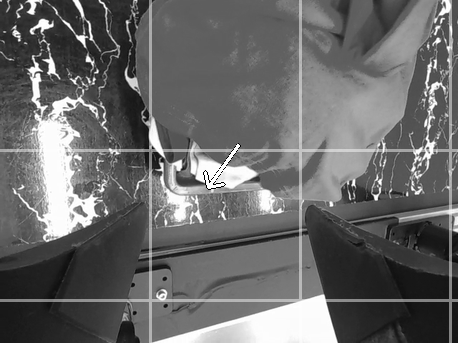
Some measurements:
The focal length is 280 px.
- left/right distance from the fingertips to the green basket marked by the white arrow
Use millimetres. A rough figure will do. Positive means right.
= -22
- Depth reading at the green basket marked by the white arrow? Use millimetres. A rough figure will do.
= 309
